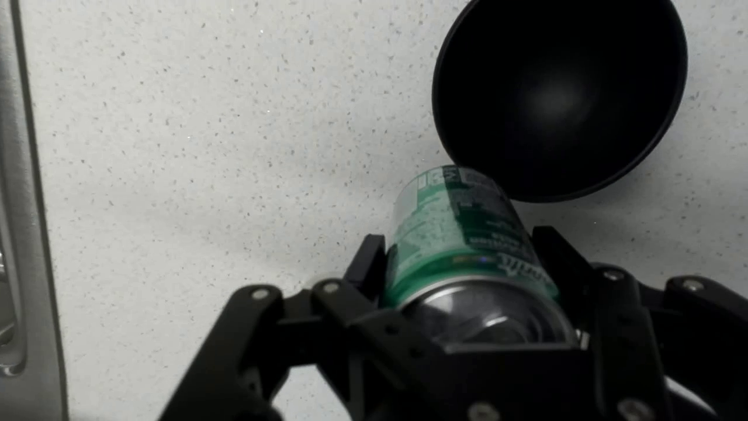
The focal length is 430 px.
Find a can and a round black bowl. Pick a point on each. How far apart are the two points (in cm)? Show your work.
Can: pixel (468, 285), depth ≈ 11.8 cm
Round black bowl: pixel (559, 75), depth ≈ 25.7 cm
Gap in the image plane ≈ 13.1 cm
Depth gap = 25.7 − 11.8 = 13.9 cm
Total distance = √(gap in the image plane² + depth gap²) = √(13.1² + 13.9²) = 19.1 cm
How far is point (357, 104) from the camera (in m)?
0.29
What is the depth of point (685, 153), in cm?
27.9
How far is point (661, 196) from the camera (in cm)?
29.2
